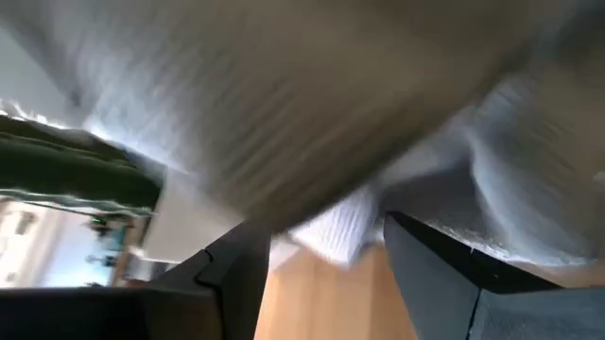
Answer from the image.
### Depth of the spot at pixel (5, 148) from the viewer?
About 21.0 cm from the camera.

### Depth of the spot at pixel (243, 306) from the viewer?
About 7.2 cm from the camera.

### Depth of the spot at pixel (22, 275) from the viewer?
About 289.4 cm from the camera.

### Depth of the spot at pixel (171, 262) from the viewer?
About 24.9 cm from the camera.

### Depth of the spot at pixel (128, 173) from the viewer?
About 24.6 cm from the camera.

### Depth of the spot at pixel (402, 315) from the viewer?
About 18.4 cm from the camera.

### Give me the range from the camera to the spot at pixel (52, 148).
Around 22.4 cm.

